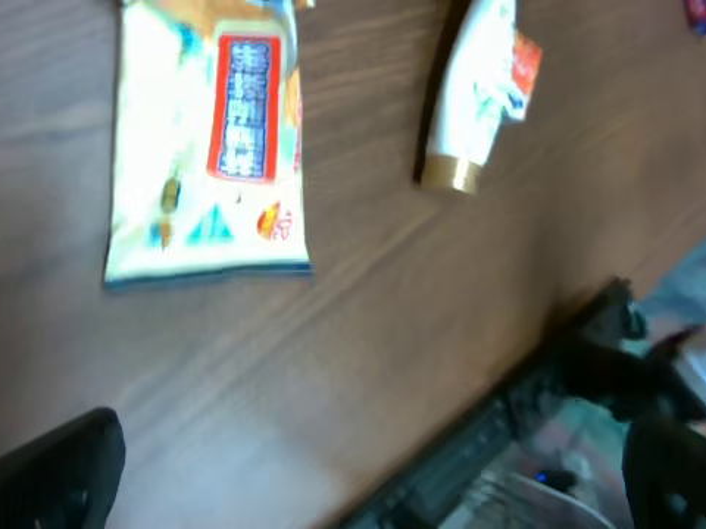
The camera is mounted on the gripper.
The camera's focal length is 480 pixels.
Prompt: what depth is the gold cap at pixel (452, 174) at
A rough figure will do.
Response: 15 inches

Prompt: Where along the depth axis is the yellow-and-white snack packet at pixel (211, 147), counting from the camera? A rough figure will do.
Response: 12 inches

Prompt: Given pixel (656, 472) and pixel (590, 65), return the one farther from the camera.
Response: pixel (590, 65)

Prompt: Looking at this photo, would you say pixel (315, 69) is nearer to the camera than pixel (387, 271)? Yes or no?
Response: yes

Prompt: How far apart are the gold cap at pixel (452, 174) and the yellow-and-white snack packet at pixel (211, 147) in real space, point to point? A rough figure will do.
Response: 8 inches

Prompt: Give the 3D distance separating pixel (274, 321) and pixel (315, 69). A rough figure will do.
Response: 7 inches

